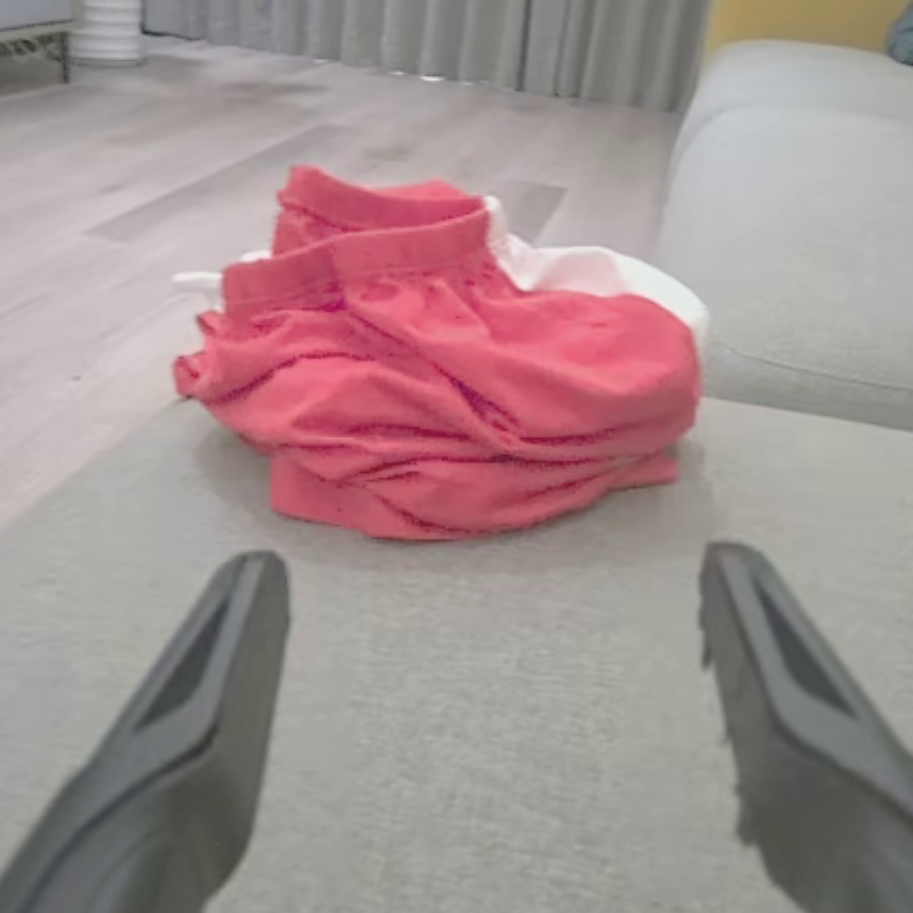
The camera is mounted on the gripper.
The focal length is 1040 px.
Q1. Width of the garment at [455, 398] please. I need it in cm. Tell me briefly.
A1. About 16.4 cm.

